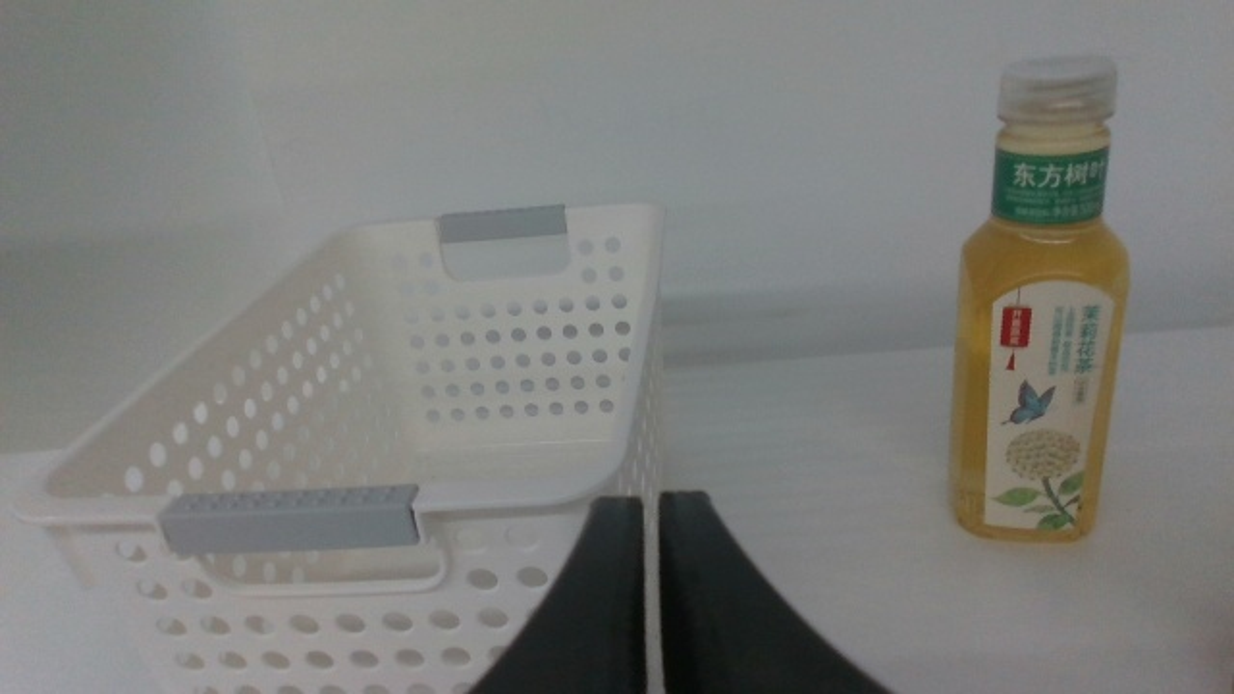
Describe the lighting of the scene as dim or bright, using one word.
Dim
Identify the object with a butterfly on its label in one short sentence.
It is a bottle of yellow jasmine tea.
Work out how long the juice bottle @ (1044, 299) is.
Roughly 0.201 m.
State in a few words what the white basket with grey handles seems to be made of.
Moulded plastic
